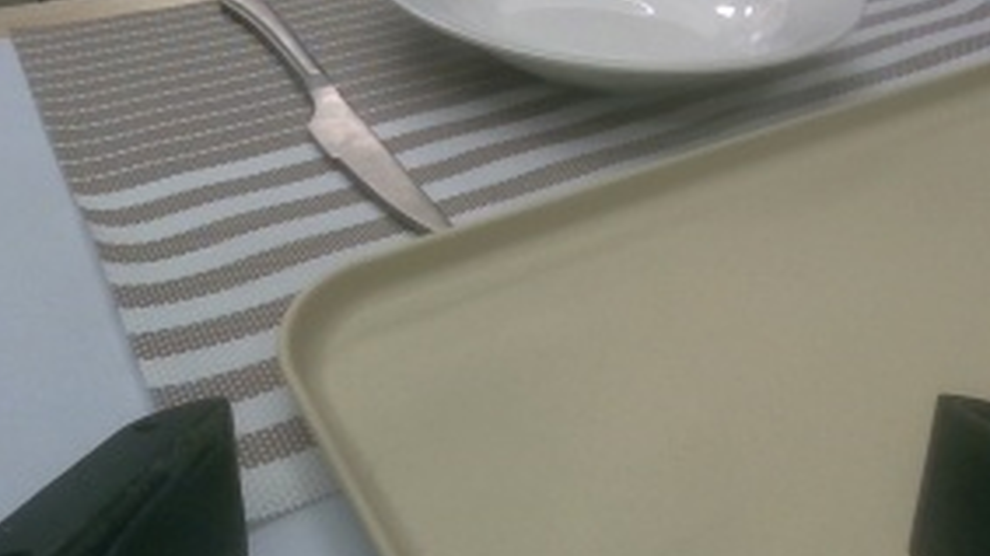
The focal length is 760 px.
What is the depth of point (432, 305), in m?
0.218
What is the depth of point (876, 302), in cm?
23.0
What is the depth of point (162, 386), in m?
0.197
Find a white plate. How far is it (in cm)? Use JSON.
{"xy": [603, 22], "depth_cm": 35.1}
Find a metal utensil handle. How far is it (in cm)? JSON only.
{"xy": [243, 5], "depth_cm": 35.2}
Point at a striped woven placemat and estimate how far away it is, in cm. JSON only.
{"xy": [222, 211], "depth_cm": 24.9}
